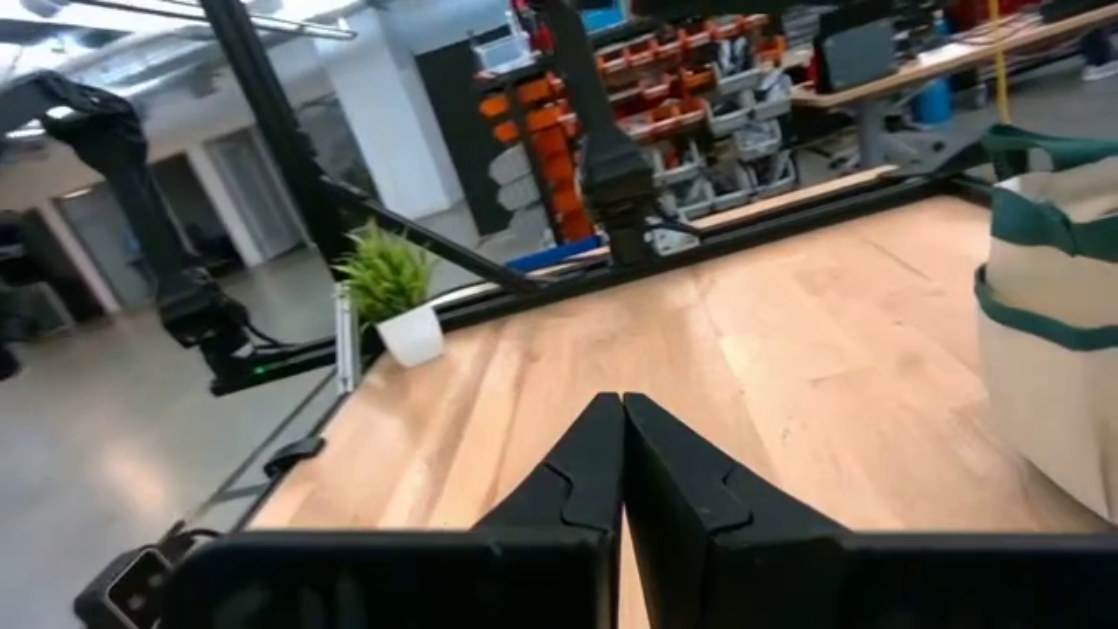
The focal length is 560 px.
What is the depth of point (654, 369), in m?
0.497
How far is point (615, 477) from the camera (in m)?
0.070
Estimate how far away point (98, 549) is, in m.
2.383
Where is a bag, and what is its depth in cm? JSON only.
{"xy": [1045, 280], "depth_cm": 22.2}
